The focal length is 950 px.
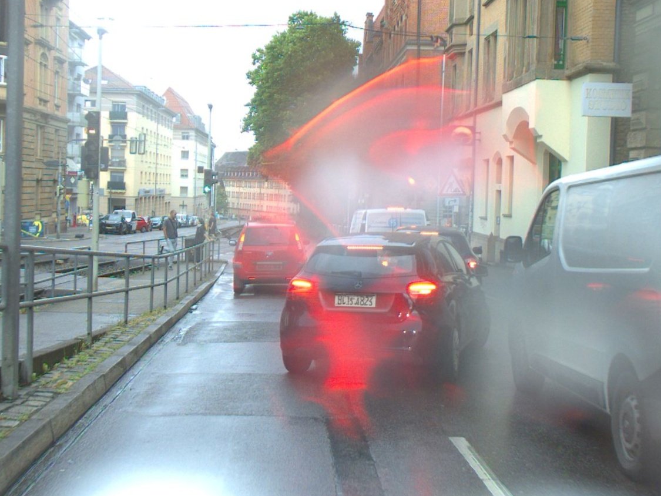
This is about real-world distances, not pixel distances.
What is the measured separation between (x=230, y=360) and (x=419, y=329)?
2.43m

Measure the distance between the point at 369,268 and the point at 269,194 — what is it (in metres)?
1.20

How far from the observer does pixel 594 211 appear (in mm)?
6969

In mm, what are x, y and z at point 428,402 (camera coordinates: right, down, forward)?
(876, 1320, 8596)

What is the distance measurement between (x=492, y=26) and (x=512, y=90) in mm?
7482

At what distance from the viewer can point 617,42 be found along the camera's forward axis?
2155 centimetres

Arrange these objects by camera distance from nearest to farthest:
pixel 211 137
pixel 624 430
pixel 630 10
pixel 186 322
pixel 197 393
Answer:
pixel 624 430, pixel 197 393, pixel 186 322, pixel 630 10, pixel 211 137

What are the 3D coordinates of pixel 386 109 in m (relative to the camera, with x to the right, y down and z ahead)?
(4.37, -10.23, 73.52)

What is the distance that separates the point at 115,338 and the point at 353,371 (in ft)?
10.2

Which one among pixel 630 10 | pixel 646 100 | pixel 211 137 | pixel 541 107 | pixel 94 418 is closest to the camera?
pixel 94 418

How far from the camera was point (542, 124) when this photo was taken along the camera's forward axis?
23089 millimetres

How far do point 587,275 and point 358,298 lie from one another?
2.66 metres

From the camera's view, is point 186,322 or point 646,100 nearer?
point 186,322

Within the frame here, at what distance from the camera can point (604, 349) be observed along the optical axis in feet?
21.6

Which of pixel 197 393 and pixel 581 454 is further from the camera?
pixel 197 393

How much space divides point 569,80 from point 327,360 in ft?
51.7

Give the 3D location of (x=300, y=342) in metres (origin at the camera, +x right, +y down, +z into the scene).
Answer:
(-0.29, 0.88, 9.31)

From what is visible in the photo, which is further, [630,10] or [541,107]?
[541,107]

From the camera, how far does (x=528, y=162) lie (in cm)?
2713

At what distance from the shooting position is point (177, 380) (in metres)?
9.03

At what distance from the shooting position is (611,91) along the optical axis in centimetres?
1817

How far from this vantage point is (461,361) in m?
9.42

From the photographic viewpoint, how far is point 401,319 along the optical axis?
9.05 meters
